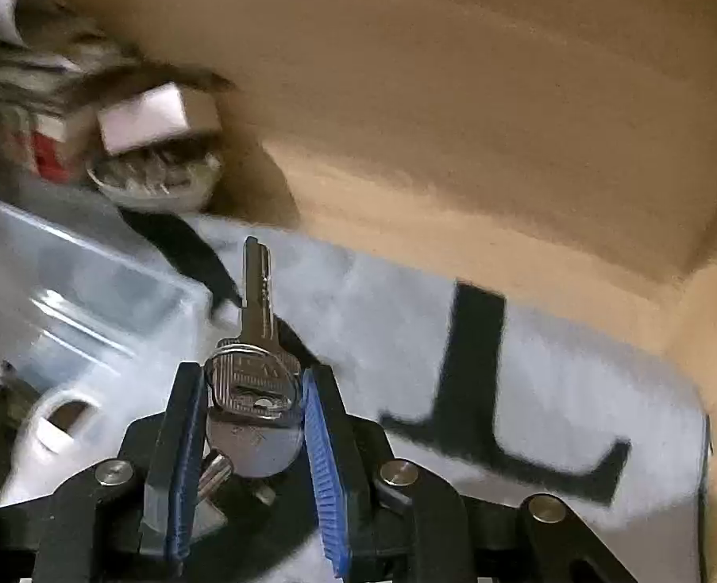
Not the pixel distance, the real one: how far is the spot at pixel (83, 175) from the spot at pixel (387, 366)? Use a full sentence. The distance of the spot at pixel (83, 175) from the spot at pixel (387, 366) is about 0.271m.
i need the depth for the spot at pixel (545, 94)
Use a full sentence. The distance from the camera to the spot at pixel (545, 94) is 0.325m.
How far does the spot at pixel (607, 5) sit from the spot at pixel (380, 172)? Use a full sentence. A string stretched from the spot at pixel (380, 172) to the spot at pixel (607, 5) would measure 0.228m.
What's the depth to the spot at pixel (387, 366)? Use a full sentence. The spot at pixel (387, 366) appears at a camera distance of 0.305m.
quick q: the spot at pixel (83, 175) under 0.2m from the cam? No.
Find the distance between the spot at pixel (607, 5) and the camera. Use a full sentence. The distance from the camera to the spot at pixel (607, 5) is 0.273m.
